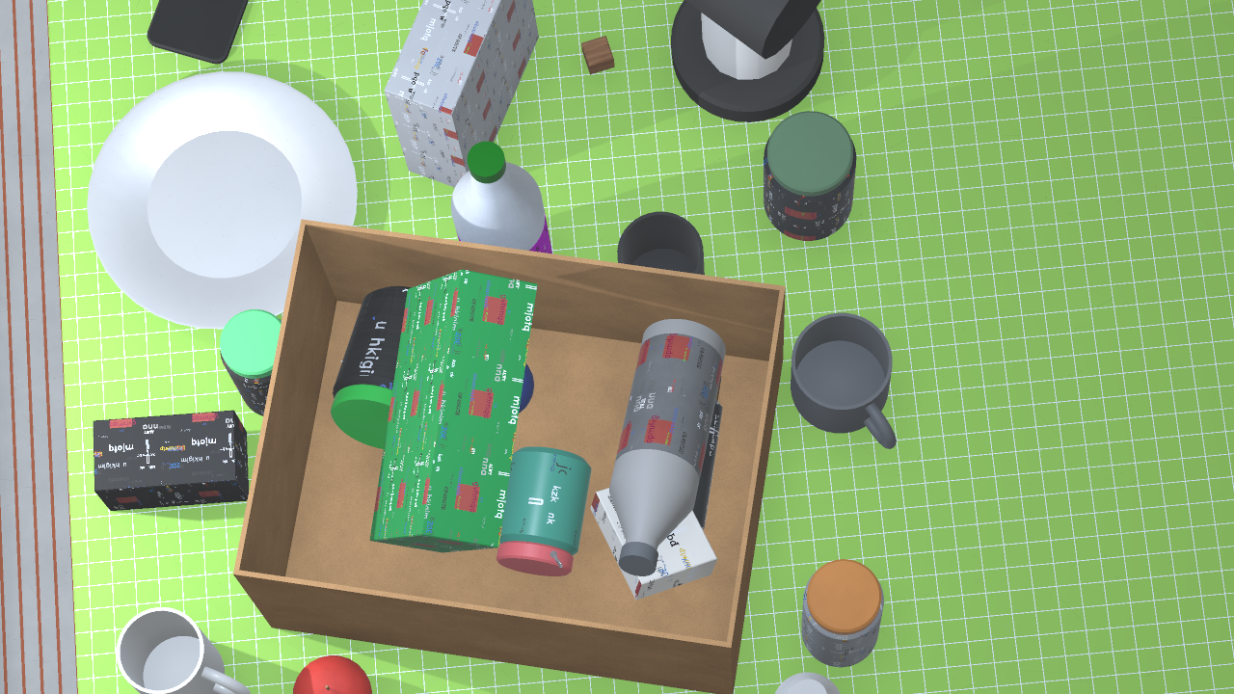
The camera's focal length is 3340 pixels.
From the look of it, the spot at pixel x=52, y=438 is 13 feet from the camera.
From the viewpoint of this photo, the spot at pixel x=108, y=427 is 9 feet away.
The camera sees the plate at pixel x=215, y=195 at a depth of 10 feet.
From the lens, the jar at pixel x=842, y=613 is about 9 feet away.
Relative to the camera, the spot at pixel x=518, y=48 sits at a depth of 10 feet.
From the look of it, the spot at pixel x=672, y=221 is 9 feet from the camera.
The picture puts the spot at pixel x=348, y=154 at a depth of 10 feet.
